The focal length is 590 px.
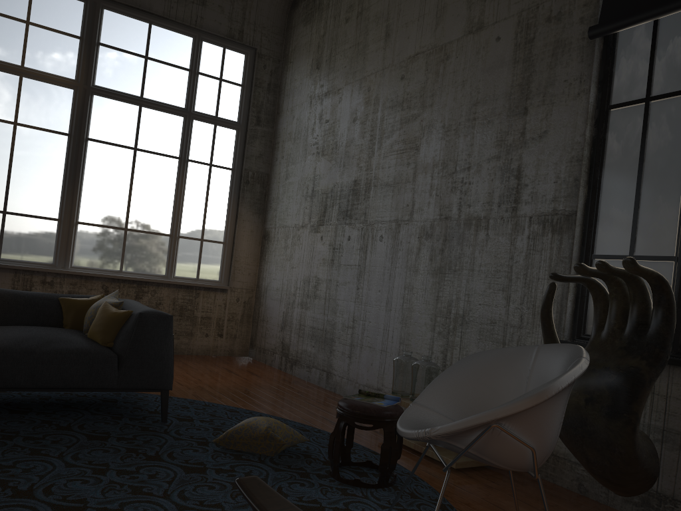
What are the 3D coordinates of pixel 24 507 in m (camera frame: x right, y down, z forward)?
(-1.45, 1.07, 2.71)

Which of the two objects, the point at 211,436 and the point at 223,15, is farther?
the point at 223,15

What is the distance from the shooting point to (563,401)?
245 cm

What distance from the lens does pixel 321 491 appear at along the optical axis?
3.35 m

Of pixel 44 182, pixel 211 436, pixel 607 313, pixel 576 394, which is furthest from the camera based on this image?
pixel 44 182

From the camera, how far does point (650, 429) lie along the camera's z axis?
350 centimetres

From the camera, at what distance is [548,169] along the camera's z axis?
14.2 ft

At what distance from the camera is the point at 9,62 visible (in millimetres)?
6768

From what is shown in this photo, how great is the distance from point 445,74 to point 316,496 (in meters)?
3.90

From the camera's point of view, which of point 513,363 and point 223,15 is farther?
point 223,15

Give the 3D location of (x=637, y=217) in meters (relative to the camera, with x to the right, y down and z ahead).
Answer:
(1.92, -0.37, 3.82)

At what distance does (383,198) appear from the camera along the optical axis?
6047 mm

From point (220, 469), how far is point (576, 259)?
2746mm

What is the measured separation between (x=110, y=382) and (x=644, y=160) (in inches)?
155

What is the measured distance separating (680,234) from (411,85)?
3116mm

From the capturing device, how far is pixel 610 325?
331 cm

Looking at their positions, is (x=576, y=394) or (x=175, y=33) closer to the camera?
(x=576, y=394)

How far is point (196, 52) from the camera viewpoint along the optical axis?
7.88m

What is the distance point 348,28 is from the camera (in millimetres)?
6999

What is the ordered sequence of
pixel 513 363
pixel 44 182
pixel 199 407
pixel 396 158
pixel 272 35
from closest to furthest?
pixel 513 363, pixel 199 407, pixel 396 158, pixel 44 182, pixel 272 35

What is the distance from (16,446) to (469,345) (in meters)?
3.29

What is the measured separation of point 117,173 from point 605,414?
251 inches

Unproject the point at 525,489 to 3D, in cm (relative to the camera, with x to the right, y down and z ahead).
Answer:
(120, 139, 382)
